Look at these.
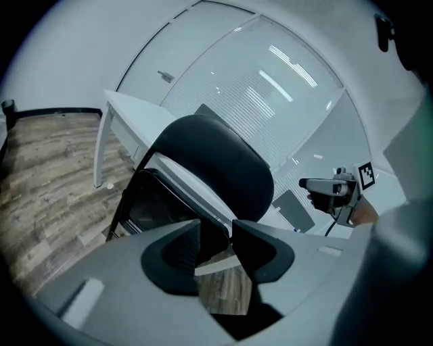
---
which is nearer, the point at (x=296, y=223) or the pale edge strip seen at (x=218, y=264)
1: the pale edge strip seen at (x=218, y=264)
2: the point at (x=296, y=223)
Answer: 1
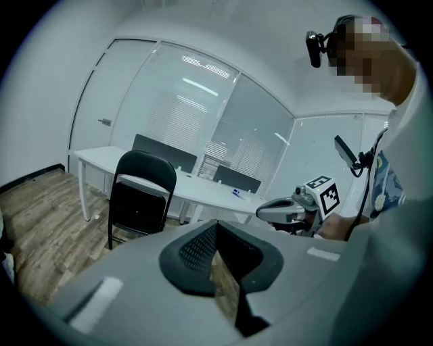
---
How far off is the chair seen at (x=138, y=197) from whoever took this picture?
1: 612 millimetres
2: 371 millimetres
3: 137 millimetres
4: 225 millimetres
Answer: 1
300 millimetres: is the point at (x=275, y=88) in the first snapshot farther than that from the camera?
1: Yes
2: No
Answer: 1
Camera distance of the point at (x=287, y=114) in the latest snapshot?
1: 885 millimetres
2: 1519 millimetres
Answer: 2
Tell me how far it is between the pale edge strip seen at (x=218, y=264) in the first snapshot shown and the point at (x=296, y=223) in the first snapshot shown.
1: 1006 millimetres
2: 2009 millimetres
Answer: 1
